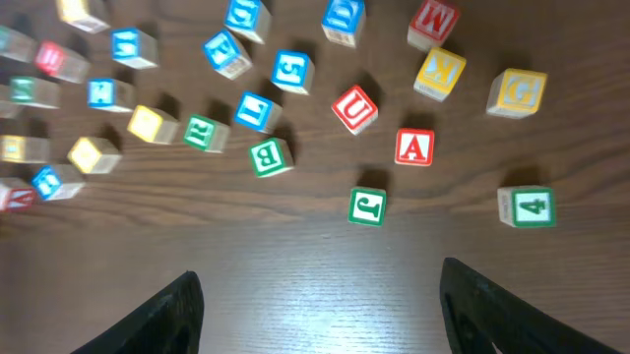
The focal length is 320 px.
In terms of the image's left and right, which way does the cube at x=368, y=200 go to reach the block at x=517, y=89?
right

Which way does the block at x=517, y=89 have to go in the picture to reach the cube at x=368, y=200? Up or down?
down

Robot gripper fingers open to 0.05 m: is the cube at x=368, y=200 narrow enough to fit between them? Reply YES or NO.
YES.

